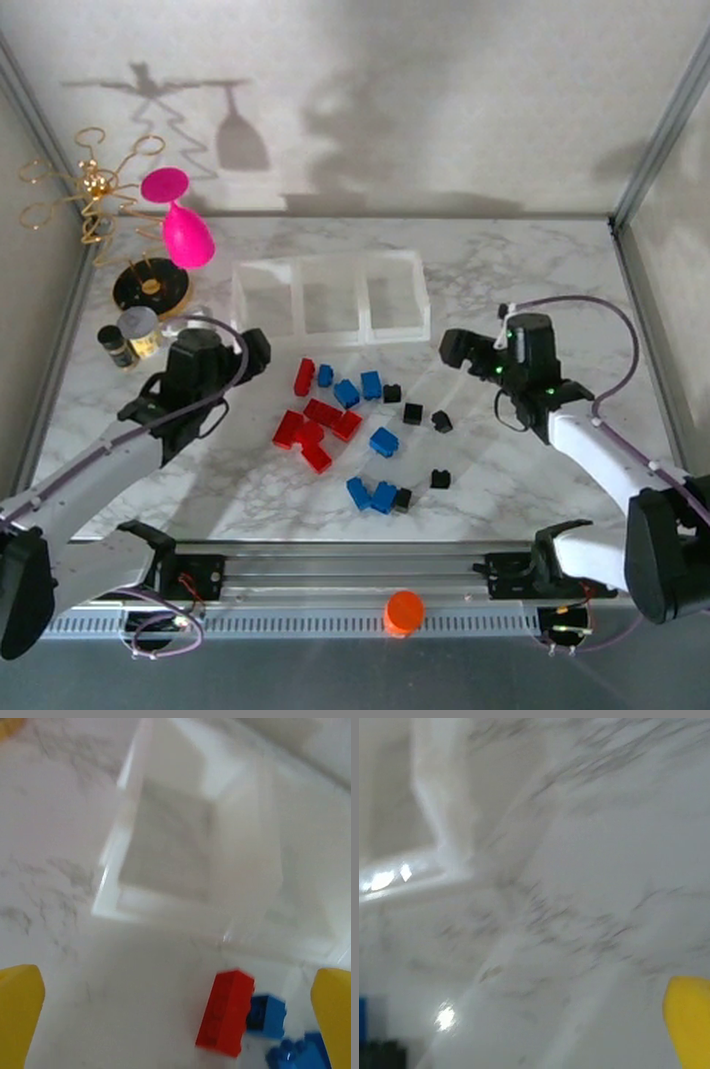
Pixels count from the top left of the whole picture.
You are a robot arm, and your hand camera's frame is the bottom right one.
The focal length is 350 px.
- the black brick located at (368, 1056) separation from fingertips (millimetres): 148
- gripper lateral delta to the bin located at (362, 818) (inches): 4.4 to the left
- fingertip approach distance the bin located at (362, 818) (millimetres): 222
